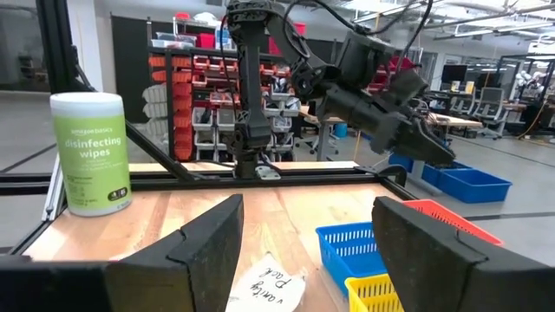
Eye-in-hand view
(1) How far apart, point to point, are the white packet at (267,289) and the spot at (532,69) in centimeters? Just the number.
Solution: 690.8
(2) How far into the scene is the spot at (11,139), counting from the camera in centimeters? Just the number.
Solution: 337.6
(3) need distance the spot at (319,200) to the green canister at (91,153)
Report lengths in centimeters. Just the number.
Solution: 45.5
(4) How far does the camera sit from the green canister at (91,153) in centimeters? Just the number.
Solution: 47.1
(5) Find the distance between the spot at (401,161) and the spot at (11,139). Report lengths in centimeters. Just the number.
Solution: 471.7
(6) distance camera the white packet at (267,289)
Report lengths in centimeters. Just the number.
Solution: 33.5
